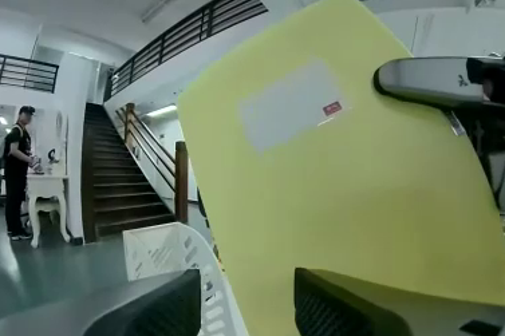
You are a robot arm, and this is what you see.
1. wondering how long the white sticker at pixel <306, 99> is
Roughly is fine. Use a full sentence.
In real life, the white sticker at pixel <306, 99> is about 0.1 m long.
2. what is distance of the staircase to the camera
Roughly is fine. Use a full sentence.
The staircase is at a depth of 2.7 m.
